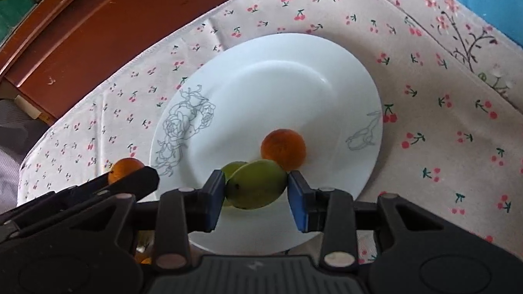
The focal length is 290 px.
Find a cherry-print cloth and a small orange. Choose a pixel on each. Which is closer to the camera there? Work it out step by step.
Cherry-print cloth: at (470, 108), depth ~ 15.6 cm
Small orange: at (283, 147), depth ~ 18.9 cm
Depths: 15.6 < 18.9
Closer to the camera: cherry-print cloth
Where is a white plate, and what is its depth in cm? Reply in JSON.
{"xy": [304, 84], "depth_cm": 24.2}
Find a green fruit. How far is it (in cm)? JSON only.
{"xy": [257, 183], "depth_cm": 13.6}
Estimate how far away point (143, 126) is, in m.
0.306
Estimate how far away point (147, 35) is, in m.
0.362
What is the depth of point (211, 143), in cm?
25.0
